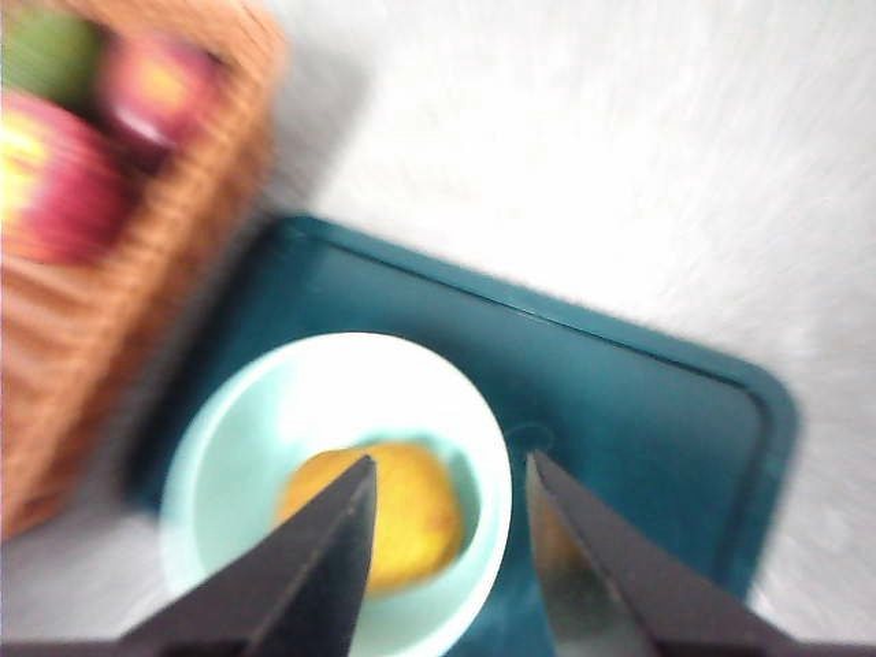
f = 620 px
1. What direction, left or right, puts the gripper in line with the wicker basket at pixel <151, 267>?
left
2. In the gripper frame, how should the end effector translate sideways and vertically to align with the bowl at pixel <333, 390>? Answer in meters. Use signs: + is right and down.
[-0.050, 0.048]
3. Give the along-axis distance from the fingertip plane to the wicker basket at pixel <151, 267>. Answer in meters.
0.147
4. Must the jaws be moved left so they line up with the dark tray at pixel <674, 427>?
No
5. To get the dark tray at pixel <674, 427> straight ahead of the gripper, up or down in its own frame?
down
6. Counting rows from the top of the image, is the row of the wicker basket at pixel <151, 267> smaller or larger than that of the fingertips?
Smaller
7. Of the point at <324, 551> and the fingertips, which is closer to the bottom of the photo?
The point at <324, 551>
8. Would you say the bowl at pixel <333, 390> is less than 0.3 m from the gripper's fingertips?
Yes
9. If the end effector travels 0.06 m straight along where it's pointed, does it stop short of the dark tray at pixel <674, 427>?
Yes
